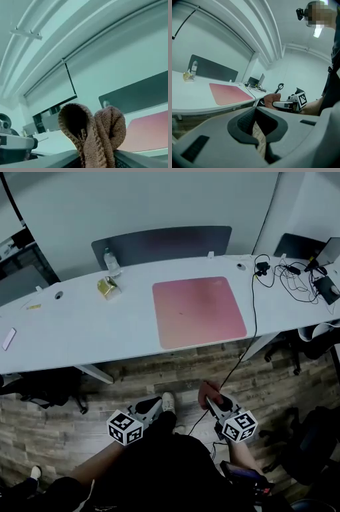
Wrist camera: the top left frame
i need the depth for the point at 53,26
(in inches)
It's 51.1 inches away.
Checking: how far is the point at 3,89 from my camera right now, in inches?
About 91.1 inches.
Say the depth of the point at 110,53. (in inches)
48.2 inches or so.
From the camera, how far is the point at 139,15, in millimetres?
Its depth is about 1004 millimetres.
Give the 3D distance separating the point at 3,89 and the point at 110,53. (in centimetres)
I'd say 263.5 centimetres.
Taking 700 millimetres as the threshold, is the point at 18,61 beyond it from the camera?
Yes
